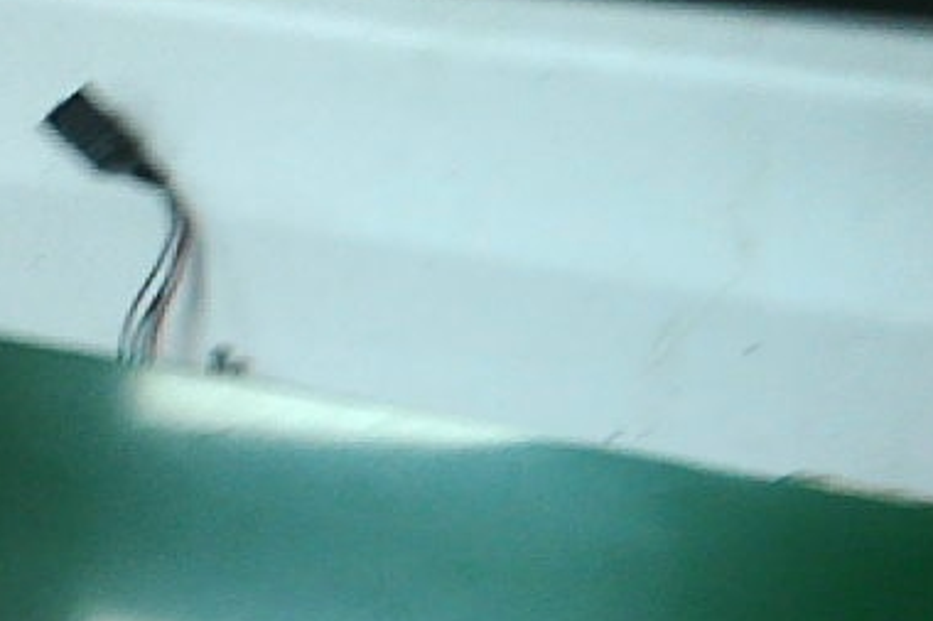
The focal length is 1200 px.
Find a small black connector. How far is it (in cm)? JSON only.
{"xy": [79, 119], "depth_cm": 38.0}
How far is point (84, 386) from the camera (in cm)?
28.9
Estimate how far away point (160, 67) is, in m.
0.39
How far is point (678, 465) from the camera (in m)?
0.26
